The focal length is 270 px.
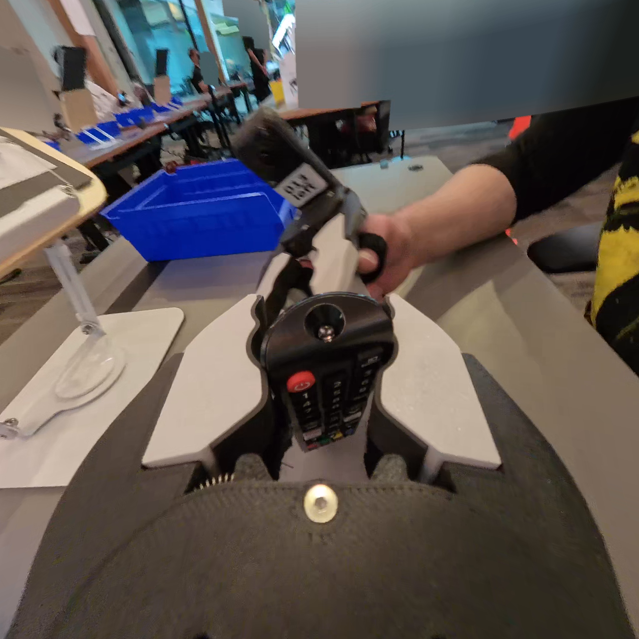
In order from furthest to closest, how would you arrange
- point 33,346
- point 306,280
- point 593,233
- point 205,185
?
point 205,185 → point 33,346 → point 593,233 → point 306,280

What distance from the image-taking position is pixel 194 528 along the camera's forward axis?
47 mm

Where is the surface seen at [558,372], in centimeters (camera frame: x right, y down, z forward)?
(21.7, 4.8, 24.6)

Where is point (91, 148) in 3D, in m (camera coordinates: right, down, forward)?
(-1.702, -1.277, 2.034)

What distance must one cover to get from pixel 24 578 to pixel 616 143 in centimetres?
64.5

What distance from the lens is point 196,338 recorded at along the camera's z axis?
3.77 inches

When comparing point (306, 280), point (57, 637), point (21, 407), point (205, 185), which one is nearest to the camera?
point (57, 637)

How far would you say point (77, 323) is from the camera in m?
0.415

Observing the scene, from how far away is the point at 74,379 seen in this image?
31.6 centimetres

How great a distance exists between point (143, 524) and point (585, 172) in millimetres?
458

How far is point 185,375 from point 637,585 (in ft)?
0.876

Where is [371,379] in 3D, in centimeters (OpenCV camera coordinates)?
(1.9, 2.2, 10.1)

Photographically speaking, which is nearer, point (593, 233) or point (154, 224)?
point (593, 233)

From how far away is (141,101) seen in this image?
3022mm

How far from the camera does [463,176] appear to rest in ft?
1.092

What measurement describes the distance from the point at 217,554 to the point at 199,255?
522mm

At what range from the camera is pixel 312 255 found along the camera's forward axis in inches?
9.47

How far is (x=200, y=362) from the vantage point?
8.6 cm

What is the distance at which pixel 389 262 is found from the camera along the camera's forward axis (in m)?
0.262

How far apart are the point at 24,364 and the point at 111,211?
256mm

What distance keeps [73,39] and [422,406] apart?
513.4 cm

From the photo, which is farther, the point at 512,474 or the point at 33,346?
the point at 33,346

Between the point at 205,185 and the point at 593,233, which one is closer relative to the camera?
the point at 593,233
